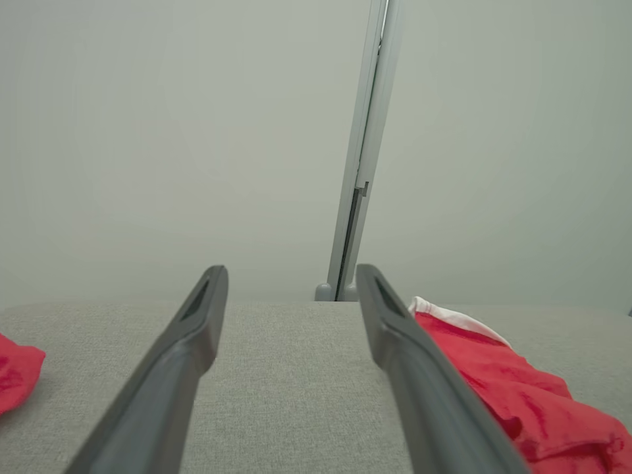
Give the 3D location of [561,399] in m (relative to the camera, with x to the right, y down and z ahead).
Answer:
(0.193, 0.127, 0.249)

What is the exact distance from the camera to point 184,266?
2.351 ft

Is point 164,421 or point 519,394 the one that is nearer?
point 164,421

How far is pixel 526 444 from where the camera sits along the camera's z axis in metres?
0.214

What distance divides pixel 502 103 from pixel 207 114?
639 millimetres

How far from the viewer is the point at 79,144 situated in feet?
1.943

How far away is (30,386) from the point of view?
8.95 inches

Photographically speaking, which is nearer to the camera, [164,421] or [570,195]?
[164,421]

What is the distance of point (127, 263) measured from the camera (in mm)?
687

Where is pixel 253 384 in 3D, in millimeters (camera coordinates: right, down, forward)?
(-58, 137, 289)

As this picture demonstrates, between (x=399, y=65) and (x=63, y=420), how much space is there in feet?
2.487

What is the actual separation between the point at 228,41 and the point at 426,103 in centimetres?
41.9

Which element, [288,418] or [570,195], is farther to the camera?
[570,195]

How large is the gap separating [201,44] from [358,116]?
332 mm

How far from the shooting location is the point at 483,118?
742mm

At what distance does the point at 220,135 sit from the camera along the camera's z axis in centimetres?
64.3

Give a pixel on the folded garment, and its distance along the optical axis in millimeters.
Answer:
(510, 388), 254 millimeters

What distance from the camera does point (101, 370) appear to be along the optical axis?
28.1 centimetres
